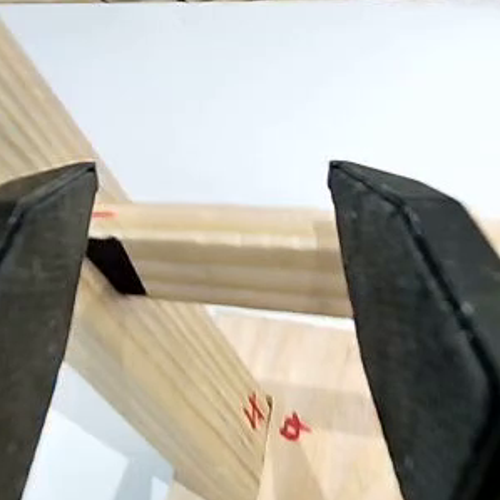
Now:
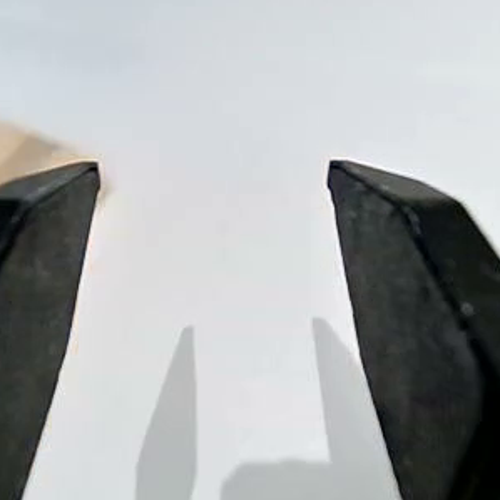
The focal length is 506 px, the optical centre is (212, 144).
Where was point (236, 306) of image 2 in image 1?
out of view
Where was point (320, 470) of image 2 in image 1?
out of view
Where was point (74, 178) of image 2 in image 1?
on the gripper
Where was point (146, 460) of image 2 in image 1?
out of view
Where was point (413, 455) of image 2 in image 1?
on the gripper
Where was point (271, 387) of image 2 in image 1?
out of view
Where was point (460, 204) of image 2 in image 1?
on the gripper
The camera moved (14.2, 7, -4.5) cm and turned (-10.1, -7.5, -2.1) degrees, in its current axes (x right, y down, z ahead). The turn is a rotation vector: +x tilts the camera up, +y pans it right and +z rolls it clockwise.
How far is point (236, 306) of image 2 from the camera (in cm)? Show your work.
In image 1: out of view, so can't triangulate
Depth by eye ≈ 18.4 cm
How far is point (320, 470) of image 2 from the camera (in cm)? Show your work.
In image 1: out of view, so can't triangulate
Depth by eye ≈ 14.7 cm
